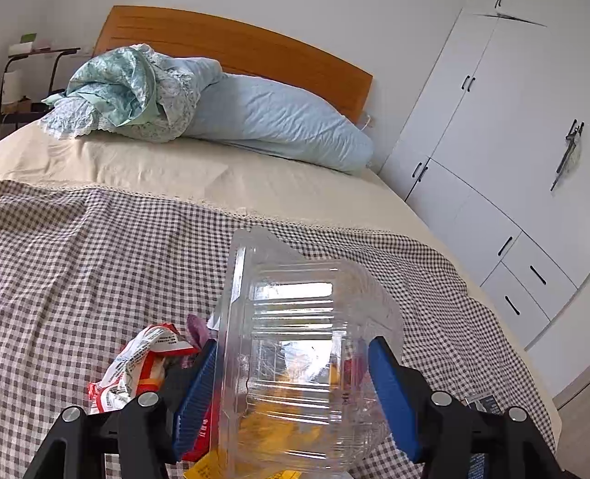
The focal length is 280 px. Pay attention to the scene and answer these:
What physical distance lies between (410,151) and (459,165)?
1.553 ft

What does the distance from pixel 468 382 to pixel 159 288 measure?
587mm

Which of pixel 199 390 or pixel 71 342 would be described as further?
pixel 71 342

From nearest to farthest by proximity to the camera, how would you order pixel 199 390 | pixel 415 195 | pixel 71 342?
pixel 199 390 → pixel 71 342 → pixel 415 195

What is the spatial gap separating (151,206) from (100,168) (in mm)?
246

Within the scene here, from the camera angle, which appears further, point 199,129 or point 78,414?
point 199,129

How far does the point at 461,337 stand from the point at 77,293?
75.7 centimetres

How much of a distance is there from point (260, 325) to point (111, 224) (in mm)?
453

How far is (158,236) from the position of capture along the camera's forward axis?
0.467 metres

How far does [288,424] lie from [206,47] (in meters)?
1.763

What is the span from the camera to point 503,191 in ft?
3.947

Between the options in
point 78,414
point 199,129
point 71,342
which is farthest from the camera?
point 199,129

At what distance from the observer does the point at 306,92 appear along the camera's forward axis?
1.246 meters

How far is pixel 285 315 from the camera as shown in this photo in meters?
0.105

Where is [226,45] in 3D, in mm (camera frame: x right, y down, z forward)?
(-388, -1137, 1328)

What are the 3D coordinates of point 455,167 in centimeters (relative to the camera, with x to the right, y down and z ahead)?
(99.4, -47.8, 153.2)

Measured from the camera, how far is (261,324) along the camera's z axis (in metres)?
0.105

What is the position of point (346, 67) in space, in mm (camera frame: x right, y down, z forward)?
(337, -1146, 1601)

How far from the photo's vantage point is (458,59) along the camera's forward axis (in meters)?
1.509

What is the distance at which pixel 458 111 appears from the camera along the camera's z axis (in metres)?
1.523

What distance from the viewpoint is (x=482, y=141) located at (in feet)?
4.435

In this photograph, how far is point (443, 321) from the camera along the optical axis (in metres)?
0.594

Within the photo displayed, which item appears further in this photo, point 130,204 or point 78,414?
point 130,204
